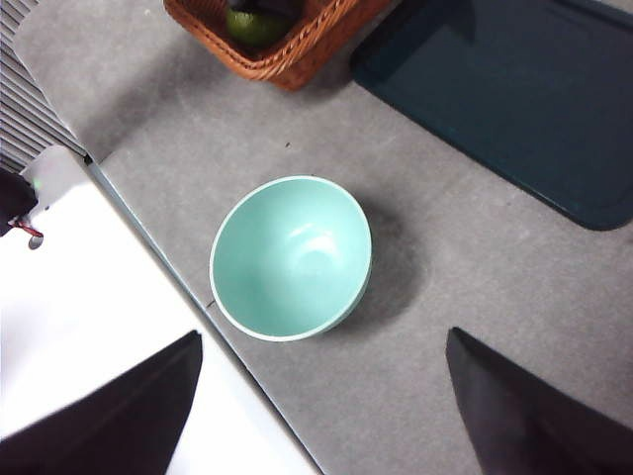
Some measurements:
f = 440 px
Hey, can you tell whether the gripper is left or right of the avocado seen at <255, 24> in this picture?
right

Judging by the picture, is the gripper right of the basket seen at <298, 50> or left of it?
right

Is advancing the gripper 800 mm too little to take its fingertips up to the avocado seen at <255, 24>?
nope

